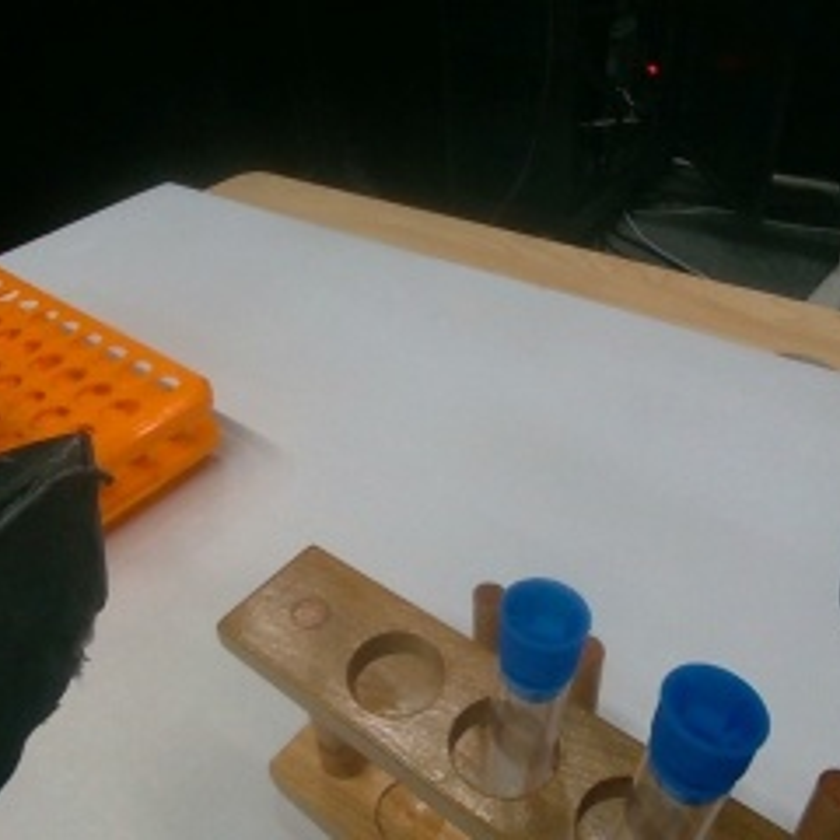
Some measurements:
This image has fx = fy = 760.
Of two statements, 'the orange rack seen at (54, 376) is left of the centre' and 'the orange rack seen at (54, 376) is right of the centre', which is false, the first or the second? The second
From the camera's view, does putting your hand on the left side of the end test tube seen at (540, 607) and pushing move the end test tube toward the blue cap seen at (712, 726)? Yes
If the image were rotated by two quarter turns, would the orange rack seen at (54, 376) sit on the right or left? Right
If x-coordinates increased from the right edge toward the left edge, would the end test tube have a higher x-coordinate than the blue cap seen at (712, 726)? Yes
